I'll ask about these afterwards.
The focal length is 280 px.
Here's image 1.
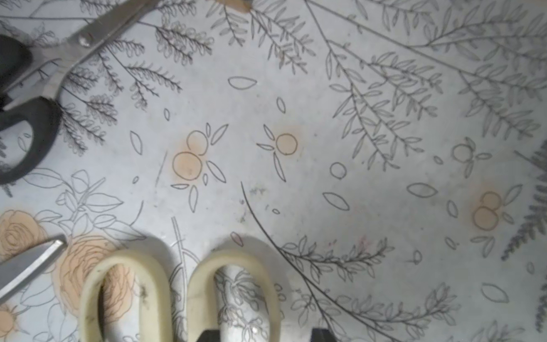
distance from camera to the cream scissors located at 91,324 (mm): 118
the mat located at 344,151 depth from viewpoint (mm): 110
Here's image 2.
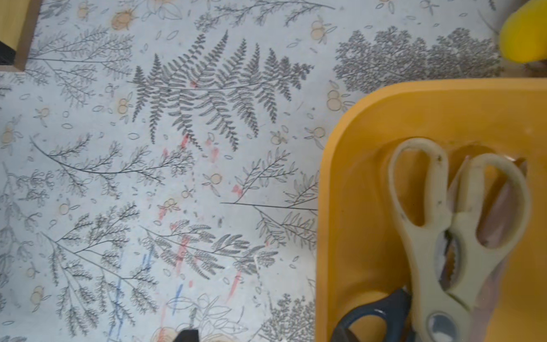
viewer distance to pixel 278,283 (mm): 198
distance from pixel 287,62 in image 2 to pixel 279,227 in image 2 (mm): 125
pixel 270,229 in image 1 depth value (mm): 113
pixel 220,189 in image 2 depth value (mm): 218
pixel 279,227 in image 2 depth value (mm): 207
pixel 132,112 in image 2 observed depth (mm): 242
